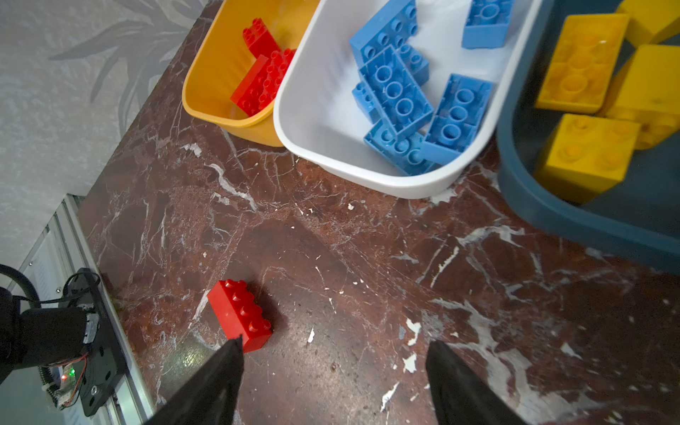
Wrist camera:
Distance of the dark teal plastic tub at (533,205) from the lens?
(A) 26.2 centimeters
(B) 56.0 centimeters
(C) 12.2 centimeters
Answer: (C) 12.2 centimeters
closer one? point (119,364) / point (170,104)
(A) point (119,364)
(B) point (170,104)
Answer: (A) point (119,364)
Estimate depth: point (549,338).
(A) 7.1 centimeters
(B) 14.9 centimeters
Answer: (B) 14.9 centimeters
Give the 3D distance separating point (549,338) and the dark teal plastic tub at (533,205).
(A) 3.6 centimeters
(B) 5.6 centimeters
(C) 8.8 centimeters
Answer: (C) 8.8 centimeters
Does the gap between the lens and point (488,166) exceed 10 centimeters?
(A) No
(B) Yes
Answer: (B) Yes
